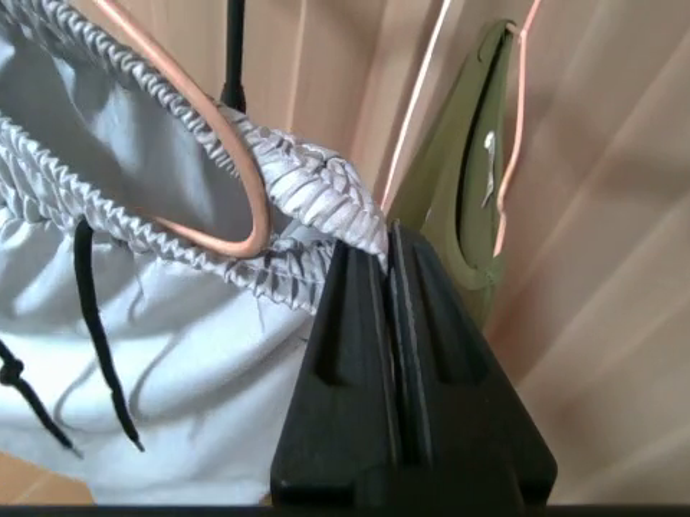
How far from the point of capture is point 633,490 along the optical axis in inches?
34.29

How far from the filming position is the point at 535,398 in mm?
846

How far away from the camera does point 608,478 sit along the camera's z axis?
895 millimetres

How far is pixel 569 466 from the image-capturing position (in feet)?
3.011
